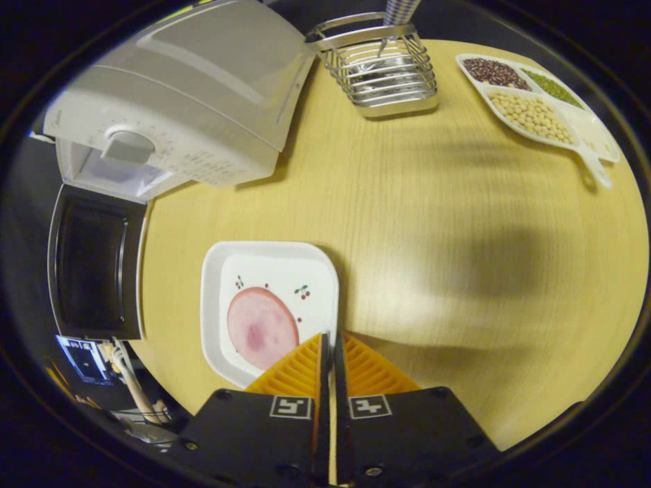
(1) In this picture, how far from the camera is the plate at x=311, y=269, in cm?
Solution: 15.7 centimetres
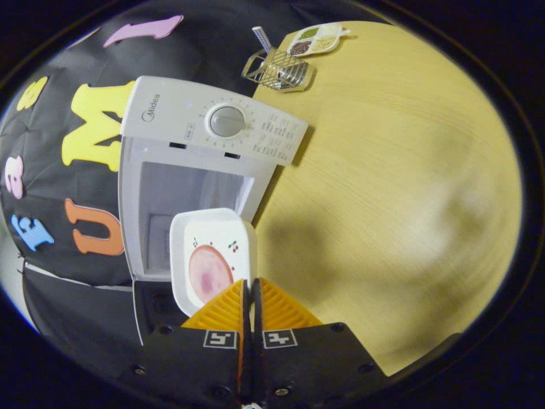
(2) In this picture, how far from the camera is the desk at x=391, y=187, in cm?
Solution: 16.0 centimetres
